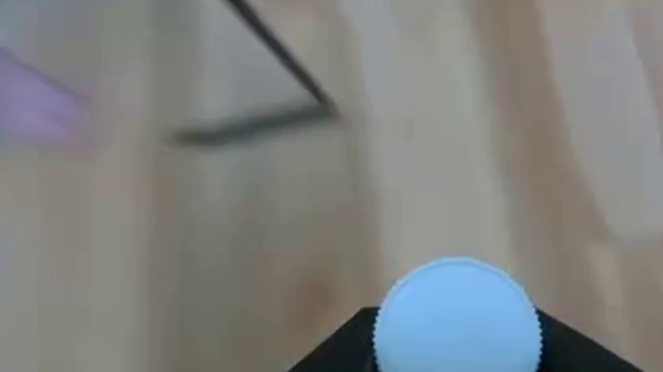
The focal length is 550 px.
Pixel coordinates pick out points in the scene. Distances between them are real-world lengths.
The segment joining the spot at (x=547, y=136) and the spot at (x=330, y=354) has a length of 233 millimeters.
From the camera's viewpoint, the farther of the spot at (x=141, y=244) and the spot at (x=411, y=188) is the spot at (x=141, y=244).
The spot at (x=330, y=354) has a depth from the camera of 81 millimeters.
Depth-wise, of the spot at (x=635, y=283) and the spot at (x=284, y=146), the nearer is the spot at (x=635, y=283).
